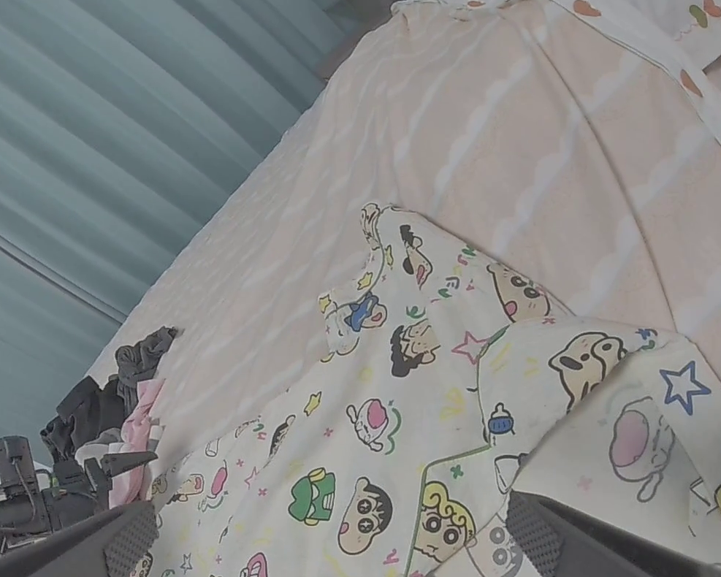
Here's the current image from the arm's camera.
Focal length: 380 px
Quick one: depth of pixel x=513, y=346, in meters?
0.215 meters
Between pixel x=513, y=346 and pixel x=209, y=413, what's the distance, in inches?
16.6 inches
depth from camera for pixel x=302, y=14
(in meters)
1.250 meters
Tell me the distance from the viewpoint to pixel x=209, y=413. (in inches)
18.8 inches
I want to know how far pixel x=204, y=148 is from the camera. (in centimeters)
134.6 centimeters
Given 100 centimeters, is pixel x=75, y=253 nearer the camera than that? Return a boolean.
false
